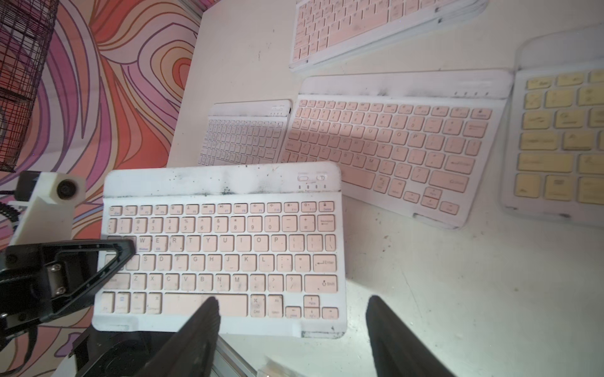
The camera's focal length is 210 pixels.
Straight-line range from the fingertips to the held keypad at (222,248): 12.8 cm.
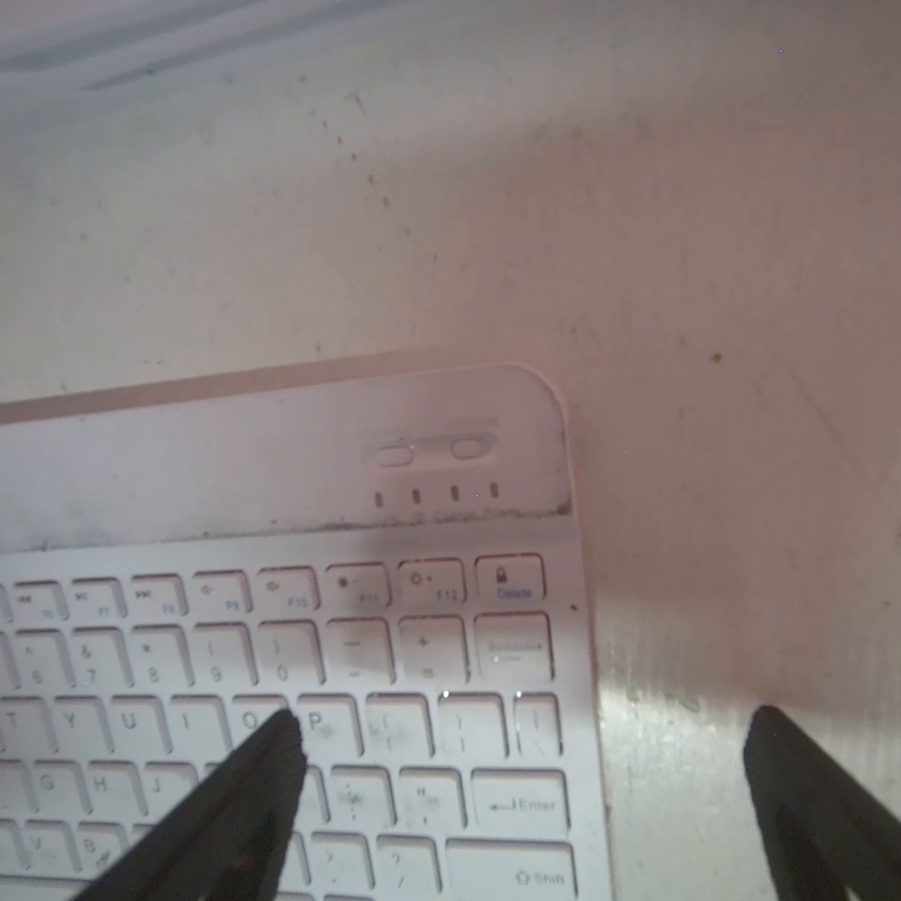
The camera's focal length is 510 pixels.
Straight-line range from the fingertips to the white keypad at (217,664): 8.2 cm.
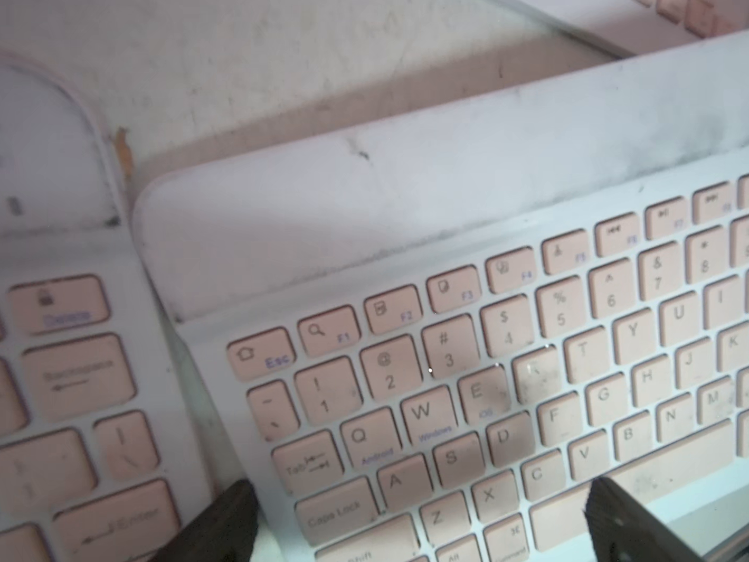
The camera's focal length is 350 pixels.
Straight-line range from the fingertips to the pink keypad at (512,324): 5.1 cm.
